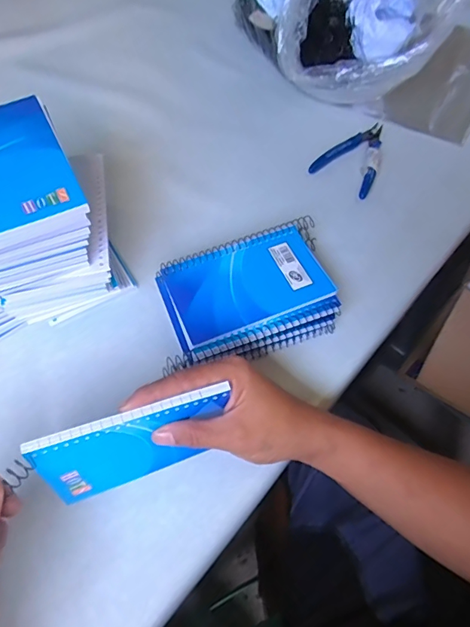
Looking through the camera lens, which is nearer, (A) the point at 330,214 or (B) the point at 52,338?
(B) the point at 52,338

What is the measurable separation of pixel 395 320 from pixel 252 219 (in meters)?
0.176

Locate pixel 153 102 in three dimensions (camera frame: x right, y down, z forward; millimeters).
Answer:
(-102, -265, 563)

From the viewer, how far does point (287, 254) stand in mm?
400

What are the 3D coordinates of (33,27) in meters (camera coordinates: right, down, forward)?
(-0.294, -0.417, 0.652)

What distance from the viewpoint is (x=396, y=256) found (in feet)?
1.522

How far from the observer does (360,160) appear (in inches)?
19.81

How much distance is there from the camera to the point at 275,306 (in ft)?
1.226

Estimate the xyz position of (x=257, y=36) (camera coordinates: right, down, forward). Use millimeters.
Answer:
(29, -361, 584)

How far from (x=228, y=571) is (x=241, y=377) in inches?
34.64

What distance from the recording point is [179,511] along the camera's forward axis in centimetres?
32.1

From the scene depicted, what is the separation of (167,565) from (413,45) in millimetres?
538

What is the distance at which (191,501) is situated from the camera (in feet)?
1.065

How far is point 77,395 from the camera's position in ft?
1.198

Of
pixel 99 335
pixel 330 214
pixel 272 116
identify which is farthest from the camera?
pixel 272 116

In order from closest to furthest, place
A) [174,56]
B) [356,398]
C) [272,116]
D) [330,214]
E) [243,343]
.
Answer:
[243,343] → [330,214] → [272,116] → [174,56] → [356,398]

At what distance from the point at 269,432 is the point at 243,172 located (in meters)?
0.317

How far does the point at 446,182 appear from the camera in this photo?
0.512 m

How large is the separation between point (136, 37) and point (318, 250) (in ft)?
1.441

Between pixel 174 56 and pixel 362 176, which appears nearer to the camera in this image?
pixel 362 176

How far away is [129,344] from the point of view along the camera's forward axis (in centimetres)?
38.6

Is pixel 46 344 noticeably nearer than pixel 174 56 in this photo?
Yes

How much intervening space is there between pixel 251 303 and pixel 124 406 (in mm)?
141
